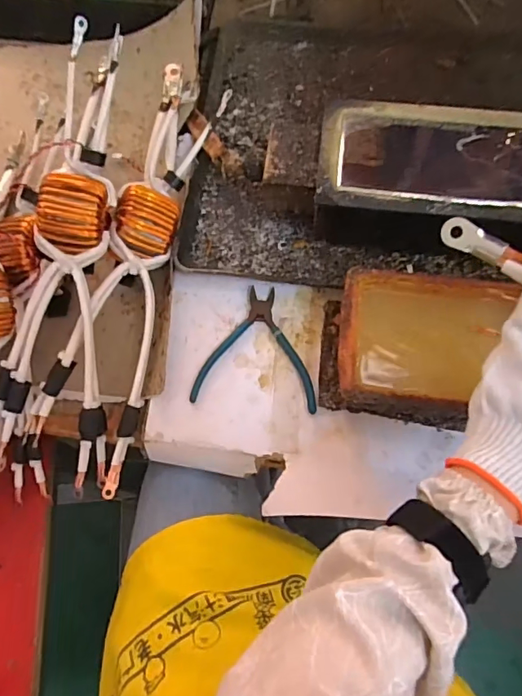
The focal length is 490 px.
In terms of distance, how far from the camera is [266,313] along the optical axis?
53.6 centimetres

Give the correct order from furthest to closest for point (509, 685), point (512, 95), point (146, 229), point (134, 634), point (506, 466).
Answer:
point (509, 685), point (512, 95), point (146, 229), point (134, 634), point (506, 466)

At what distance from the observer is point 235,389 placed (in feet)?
1.681

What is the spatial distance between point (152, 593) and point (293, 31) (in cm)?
73.4

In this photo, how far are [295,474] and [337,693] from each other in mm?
244

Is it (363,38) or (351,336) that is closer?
(351,336)

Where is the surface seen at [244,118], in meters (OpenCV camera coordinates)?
(-0.022, -0.297, 0.640)

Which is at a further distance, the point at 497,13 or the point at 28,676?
the point at 497,13

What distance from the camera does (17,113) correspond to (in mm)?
684

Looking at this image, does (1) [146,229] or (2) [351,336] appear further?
(1) [146,229]

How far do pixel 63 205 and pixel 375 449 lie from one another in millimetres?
381

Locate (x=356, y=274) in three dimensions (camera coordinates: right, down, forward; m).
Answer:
(0.093, -0.072, 0.482)

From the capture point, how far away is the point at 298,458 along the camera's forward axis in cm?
48.3

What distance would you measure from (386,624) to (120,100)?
68.9cm

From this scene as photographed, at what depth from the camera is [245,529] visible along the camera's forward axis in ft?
1.634

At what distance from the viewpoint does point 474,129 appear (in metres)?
0.521

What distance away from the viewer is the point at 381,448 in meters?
0.482

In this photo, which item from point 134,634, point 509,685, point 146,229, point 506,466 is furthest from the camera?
point 509,685

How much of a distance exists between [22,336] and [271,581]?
1.107ft

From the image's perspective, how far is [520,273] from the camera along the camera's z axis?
0.378 m

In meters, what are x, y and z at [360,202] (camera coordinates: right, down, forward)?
(0.099, -0.144, 0.491)

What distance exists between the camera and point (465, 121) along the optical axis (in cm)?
52.4

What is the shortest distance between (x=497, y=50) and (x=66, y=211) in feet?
2.031
